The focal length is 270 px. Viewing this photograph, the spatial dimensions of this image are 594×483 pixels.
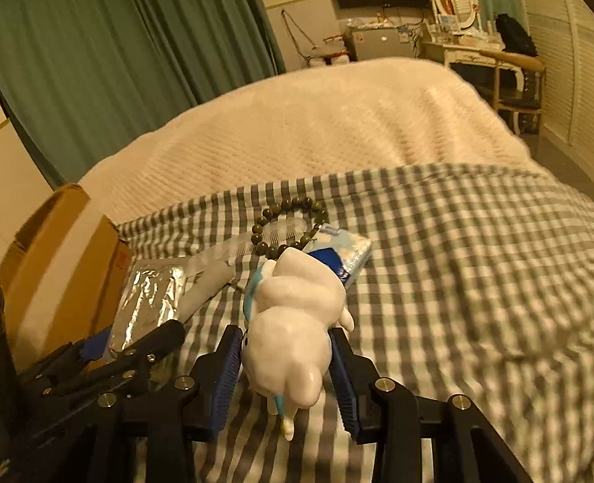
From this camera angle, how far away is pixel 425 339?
0.153m

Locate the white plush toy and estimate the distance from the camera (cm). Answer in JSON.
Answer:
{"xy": [292, 320], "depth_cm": 9.7}

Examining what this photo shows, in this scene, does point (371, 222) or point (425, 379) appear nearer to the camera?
point (425, 379)

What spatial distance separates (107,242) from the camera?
255 mm

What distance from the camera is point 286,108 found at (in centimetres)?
35.8

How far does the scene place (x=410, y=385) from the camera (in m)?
0.129

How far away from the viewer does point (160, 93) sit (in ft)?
4.923

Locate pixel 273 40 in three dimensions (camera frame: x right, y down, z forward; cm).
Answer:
(-14.8, -143.7, 149.1)

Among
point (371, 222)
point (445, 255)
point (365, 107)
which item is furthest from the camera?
point (365, 107)

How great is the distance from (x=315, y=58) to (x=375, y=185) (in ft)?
4.946

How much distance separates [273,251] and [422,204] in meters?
0.139

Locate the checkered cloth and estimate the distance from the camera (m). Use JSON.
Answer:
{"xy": [479, 277], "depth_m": 0.158}

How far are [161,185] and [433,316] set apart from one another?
377 millimetres

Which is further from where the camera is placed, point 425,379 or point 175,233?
point 175,233

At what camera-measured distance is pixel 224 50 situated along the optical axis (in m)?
1.563

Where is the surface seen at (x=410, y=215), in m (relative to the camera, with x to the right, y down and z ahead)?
(0.099, -0.024, 0.215)

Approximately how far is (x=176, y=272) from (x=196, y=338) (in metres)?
0.076

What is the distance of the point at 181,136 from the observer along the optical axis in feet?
1.299

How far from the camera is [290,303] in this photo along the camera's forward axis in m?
0.108
